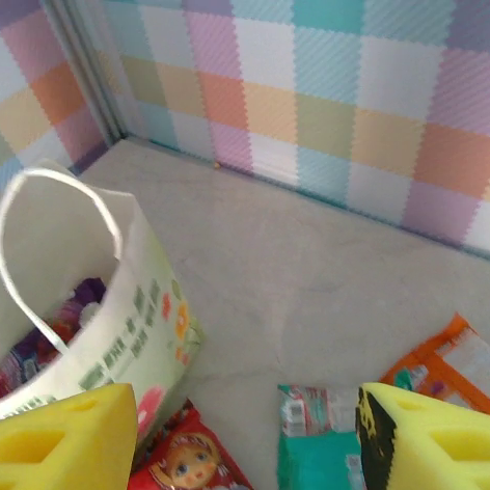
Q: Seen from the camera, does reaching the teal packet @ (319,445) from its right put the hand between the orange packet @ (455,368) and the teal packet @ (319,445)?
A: Yes
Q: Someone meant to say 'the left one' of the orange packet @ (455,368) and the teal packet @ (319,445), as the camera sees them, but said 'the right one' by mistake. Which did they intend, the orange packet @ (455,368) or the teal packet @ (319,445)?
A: The teal packet
